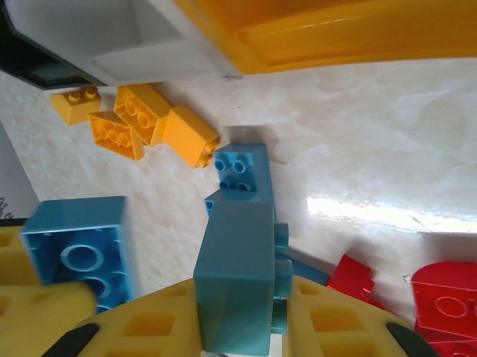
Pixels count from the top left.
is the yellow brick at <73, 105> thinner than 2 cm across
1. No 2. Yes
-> 1.
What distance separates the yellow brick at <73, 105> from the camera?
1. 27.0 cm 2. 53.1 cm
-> 1.
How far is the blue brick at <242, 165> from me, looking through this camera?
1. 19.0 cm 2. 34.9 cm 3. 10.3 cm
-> 1.
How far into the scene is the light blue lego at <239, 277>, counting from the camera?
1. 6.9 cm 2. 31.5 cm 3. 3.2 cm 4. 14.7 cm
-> 1.
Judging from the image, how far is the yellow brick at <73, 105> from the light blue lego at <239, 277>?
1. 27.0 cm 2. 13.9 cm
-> 1.
